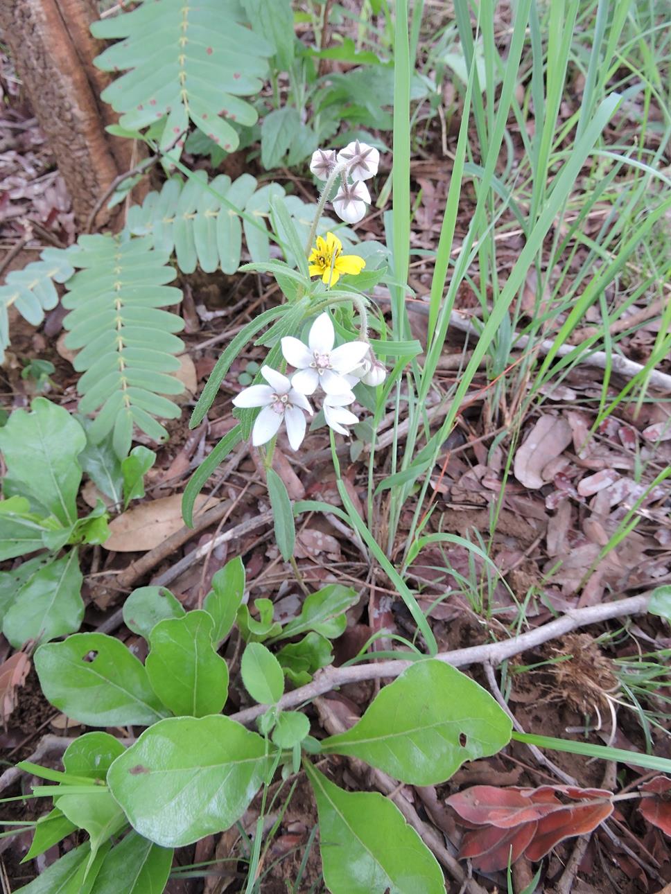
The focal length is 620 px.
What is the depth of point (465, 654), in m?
0.496
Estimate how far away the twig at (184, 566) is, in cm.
56.4
